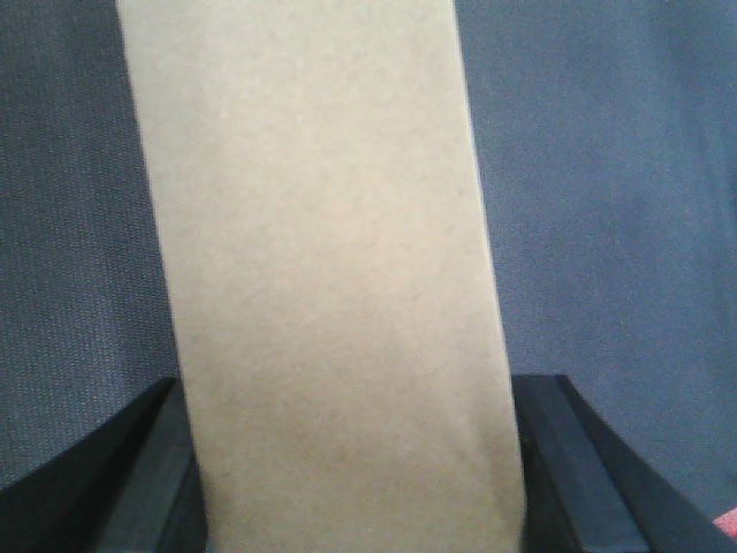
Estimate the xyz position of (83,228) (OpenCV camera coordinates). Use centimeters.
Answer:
(-12.5, -1.0, 26.3)

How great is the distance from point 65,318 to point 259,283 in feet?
0.696

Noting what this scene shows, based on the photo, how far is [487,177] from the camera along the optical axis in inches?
13.86

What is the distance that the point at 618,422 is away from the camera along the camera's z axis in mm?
404

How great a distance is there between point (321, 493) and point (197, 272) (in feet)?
0.118

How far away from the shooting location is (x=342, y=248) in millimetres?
82

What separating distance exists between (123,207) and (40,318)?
2.38 inches

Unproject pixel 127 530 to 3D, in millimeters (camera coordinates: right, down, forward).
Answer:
(-26, 32, 66)

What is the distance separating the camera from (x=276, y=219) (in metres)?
0.082

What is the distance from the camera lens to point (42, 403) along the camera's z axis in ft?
0.826

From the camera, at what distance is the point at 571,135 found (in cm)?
40.5

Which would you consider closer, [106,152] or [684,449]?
[106,152]

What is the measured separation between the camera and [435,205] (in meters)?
0.085

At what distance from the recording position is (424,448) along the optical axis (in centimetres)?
8.1

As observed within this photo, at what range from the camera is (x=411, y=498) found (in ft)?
0.264

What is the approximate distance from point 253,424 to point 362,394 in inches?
0.63

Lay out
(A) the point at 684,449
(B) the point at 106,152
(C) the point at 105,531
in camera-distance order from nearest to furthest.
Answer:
(C) the point at 105,531, (B) the point at 106,152, (A) the point at 684,449

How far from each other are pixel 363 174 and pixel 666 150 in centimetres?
44.3

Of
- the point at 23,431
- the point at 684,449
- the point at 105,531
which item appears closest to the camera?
the point at 105,531

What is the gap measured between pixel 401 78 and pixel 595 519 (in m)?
0.063

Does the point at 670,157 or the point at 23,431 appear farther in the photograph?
the point at 670,157

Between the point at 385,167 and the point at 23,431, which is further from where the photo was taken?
the point at 23,431

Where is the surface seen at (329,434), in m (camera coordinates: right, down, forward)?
(-0.004, 0.026, 0.080)
